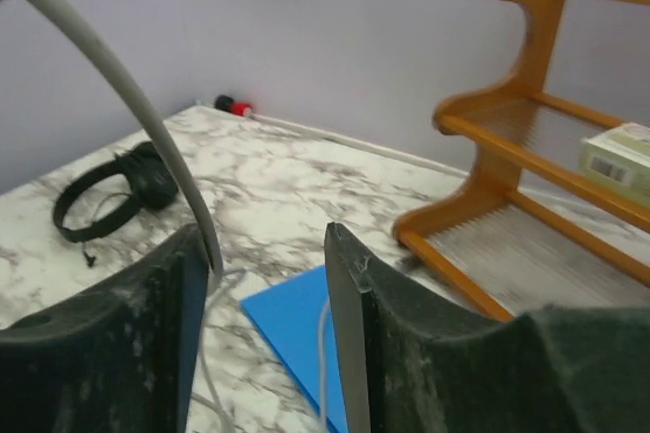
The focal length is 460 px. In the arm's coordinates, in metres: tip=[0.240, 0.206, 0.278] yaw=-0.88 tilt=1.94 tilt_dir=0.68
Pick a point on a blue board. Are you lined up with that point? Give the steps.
Blue board: pixel (284, 312)
Going straight down, the gripper lands: below the image
Error right in the image: about -0.002 m
Error up in the image: about 0.216 m
Image right, in the arm's axes = (cos(yaw), sin(yaw)) = (cos(-0.88), sin(-0.88)) = (0.637, -0.771)
Image up, in the arm's axes = (-sin(yaw), cos(yaw)) = (0.771, 0.637)
Move = error right * image right + error up * image up = -0.002 * (0.637, -0.771) + 0.216 * (0.771, 0.637) = (0.165, 0.139) m
Goal = tip + move = (0.240, 0.206) + (0.165, 0.139) = (0.405, 0.345) m
Distance to move = sqrt(0.165^2 + 0.139^2) = 0.216 m
Lined up (within 0.02 m)? 0.216 >= 0.02, so no
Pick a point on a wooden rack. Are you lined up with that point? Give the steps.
Wooden rack: pixel (505, 116)
Going straight down, the gripper lands: below the image
Error right in the image: about 0.246 m
Error up in the image: about 0.345 m
Image right, in the arm's axes = (cos(yaw), sin(yaw)) = (cos(-0.88), sin(-0.88)) = (0.637, -0.771)
Image up, in the arm's axes = (-sin(yaw), cos(yaw)) = (0.771, 0.637)
Move = error right * image right + error up * image up = 0.246 * (0.637, -0.771) + 0.345 * (0.771, 0.637) = (0.423, 0.030) m
Goal = tip + move = (0.240, 0.206) + (0.423, 0.030) = (0.663, 0.236) m
Distance to move = sqrt(0.423^2 + 0.030^2) = 0.424 m
Lined up (within 0.02 m)? 0.424 >= 0.02, so no
